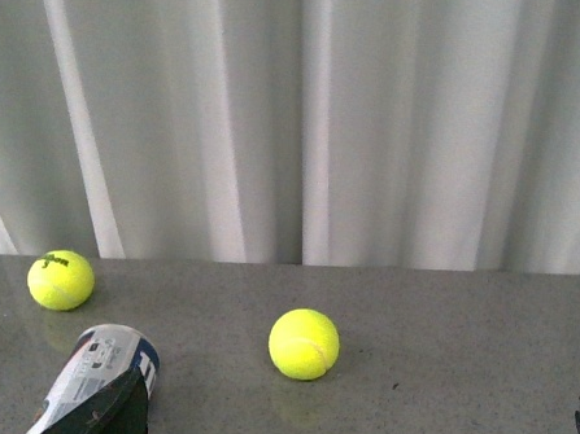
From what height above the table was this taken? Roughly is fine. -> 340 millimeters
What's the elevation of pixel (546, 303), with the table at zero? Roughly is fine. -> 0 millimeters
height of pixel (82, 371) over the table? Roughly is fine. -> 75 millimeters
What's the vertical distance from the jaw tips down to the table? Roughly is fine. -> 272 millimeters
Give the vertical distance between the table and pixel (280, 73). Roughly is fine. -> 249 millimeters
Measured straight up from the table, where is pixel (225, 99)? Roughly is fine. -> 226 millimeters
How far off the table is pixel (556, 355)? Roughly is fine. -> 0 millimeters
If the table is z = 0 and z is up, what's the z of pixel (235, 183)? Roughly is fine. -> 123 millimeters
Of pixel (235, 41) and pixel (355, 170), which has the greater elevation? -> pixel (235, 41)
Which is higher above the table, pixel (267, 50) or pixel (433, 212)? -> pixel (267, 50)
